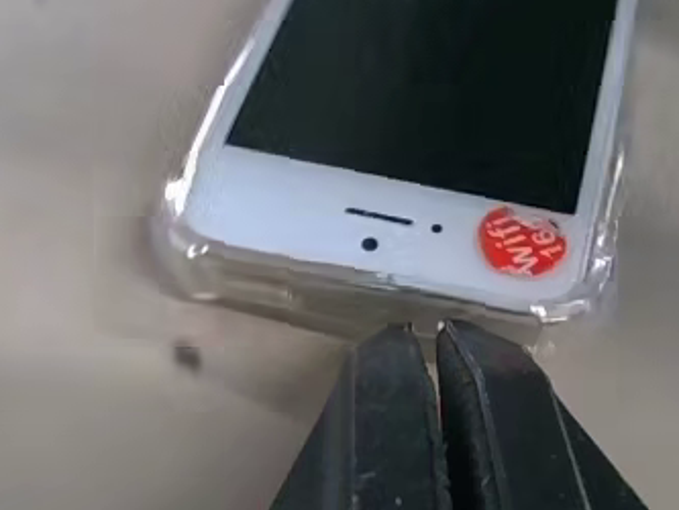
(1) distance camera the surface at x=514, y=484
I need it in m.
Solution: 0.063 meters
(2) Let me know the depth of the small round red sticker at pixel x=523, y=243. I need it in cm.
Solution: 10.8 centimeters
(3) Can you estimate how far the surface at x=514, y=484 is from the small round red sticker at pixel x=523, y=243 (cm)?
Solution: 5.0 centimeters
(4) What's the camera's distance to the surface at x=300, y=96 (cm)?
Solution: 11.8 centimeters
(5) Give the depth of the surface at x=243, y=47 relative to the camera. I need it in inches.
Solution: 5.2 inches
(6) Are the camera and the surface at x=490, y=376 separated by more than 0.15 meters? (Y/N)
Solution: N
